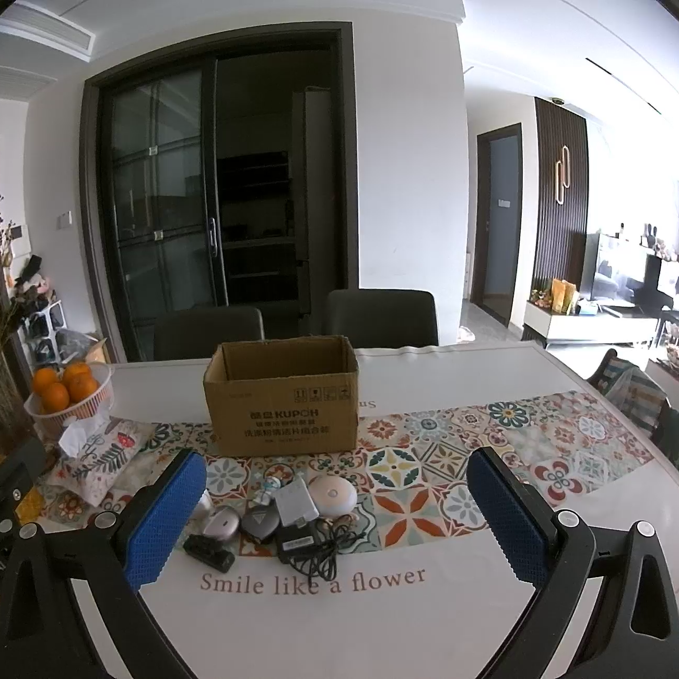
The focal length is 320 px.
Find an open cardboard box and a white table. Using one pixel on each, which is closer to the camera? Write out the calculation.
Open cardboard box: at (282, 402), depth ≈ 46.7 cm
White table: at (383, 617), depth ≈ 27.1 cm
Compare the depths: 27.1 < 46.7
Closer to the camera: white table
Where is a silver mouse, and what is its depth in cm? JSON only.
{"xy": [221, 521], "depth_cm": 36.4}
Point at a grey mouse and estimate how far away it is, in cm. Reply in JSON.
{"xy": [260, 524], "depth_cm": 36.7}
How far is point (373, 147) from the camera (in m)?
1.32
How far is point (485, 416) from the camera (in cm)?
59.2
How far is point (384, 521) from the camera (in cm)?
39.7
